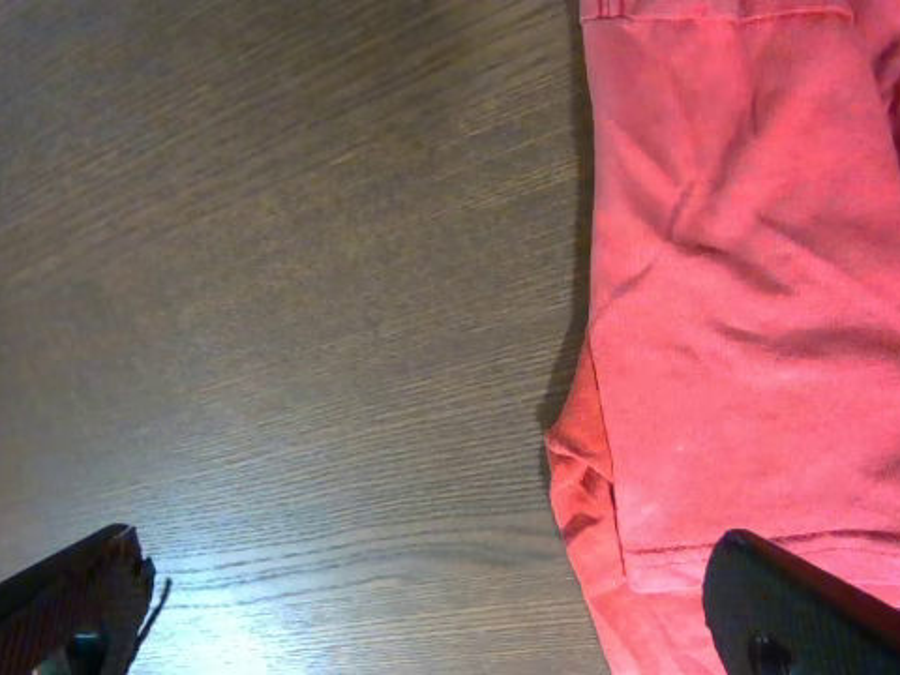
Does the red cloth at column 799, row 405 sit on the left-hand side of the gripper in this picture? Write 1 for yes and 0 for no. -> 0
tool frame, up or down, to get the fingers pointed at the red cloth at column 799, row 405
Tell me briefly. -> You'd move down.
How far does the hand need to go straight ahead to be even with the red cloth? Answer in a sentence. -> Along where the gripper points, the separation between its tips and the red cloth is 9 cm.
